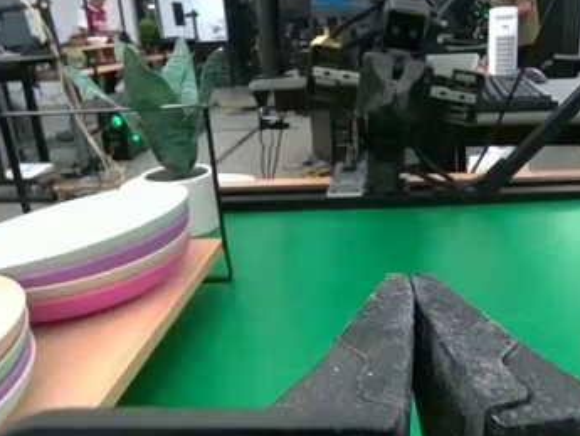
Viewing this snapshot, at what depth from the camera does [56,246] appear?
0.44 meters

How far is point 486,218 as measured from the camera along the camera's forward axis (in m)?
0.67

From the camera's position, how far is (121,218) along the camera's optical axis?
1.524 ft

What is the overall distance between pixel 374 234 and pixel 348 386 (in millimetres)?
598

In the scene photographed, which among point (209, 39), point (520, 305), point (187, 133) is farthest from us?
point (209, 39)

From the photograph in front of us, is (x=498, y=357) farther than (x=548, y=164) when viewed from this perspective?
No

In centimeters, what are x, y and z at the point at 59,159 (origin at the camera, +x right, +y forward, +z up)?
(-187.9, 476.1, 48.9)

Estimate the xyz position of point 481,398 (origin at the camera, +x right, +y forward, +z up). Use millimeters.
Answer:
(22, 60, -20)

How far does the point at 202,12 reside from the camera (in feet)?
14.72

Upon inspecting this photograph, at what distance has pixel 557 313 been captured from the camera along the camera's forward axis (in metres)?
0.44

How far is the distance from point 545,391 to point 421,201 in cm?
69.4

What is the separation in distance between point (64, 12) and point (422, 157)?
4765mm

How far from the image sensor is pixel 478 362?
0.07 m

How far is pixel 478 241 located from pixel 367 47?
0.827 feet

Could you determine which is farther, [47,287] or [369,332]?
[47,287]

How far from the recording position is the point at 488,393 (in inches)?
2.36

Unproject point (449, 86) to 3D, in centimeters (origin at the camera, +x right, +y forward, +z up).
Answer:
(16.8, 55.5, 13.8)

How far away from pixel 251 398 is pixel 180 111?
374mm

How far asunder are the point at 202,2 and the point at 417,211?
13.824ft

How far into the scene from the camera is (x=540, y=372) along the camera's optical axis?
2.49 inches

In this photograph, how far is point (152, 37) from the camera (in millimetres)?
4573

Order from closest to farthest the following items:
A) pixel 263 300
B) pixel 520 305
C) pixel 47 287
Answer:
pixel 47 287 → pixel 520 305 → pixel 263 300

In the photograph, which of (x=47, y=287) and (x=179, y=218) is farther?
(x=179, y=218)
